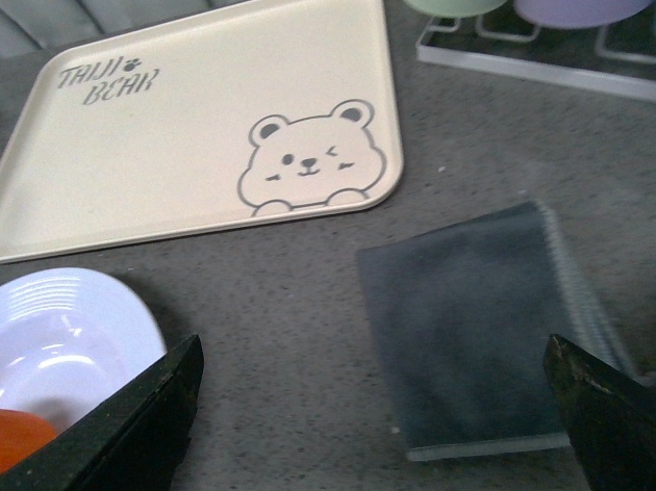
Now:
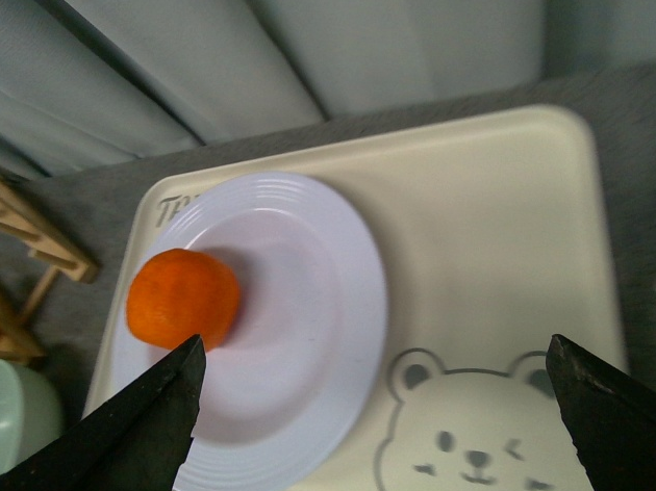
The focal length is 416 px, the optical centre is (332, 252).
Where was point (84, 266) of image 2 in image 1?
out of view
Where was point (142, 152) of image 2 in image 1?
[44, 37]
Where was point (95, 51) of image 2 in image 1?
out of view
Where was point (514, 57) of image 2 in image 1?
out of view
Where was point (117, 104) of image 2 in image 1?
out of view
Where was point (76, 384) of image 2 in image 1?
out of view
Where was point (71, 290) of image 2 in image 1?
out of view
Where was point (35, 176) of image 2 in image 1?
out of view
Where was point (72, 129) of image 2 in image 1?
out of view
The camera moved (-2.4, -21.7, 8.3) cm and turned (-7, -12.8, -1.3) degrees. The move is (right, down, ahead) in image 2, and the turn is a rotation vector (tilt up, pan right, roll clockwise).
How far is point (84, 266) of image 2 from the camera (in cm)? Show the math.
In image 1: out of view, so can't triangulate
Depth by eye: about 40.0 cm
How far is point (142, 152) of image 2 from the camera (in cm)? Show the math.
In image 1: (44, 37)
Lens distortion: small
With the camera's turn undone = (44, 37) rotated by (7, 12.8, 1.3) degrees = (156, -6)
Shift in y = -6 - 152 = -158 px
Pixels from centre = -6 - 252 = -258 px
Depth = (focal length * move down - pixels from centre * move ahead) / shift = (416 * (-21.7) - (-258) * 8.3) / (-158) = (-9027.2 - (-2141.4)) / (-158) = -6885.8 / (-158) = 43.6 cm
